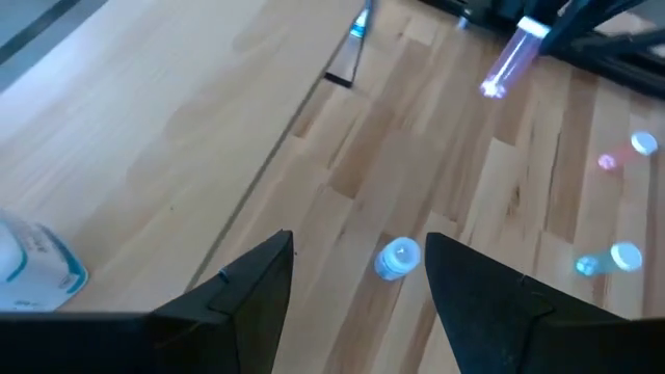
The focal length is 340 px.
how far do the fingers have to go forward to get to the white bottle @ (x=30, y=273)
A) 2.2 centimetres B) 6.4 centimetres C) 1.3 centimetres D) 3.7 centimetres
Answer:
D
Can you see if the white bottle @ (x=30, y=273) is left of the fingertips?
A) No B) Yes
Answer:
B
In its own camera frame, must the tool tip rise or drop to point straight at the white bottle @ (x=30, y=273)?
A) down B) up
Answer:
A
